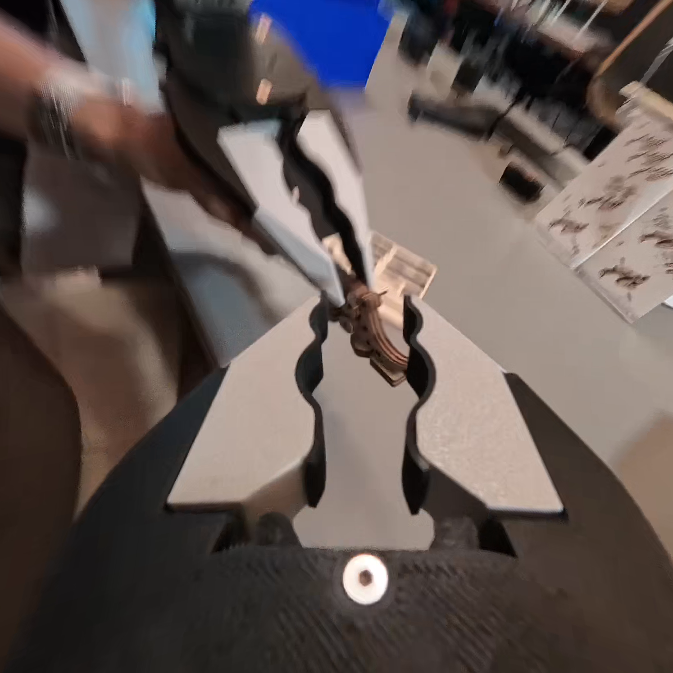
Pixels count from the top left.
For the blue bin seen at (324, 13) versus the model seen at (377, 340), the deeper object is the blue bin.
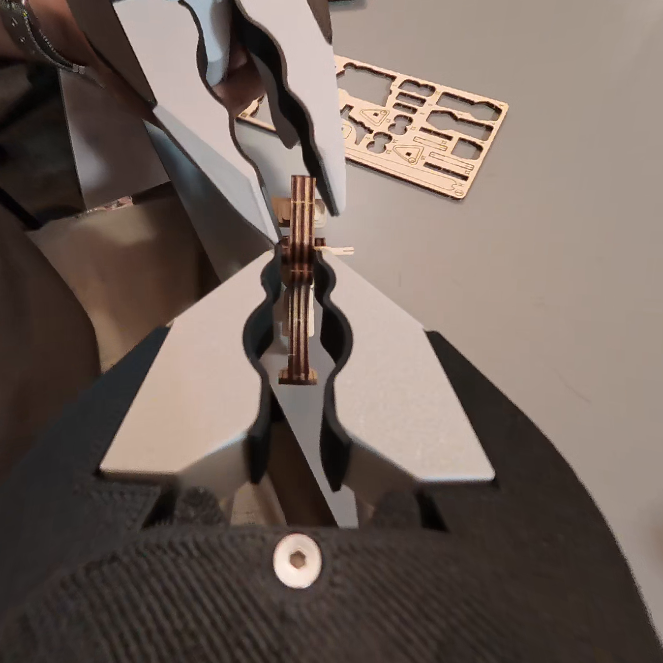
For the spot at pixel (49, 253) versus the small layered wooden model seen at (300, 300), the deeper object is the spot at pixel (49, 253).
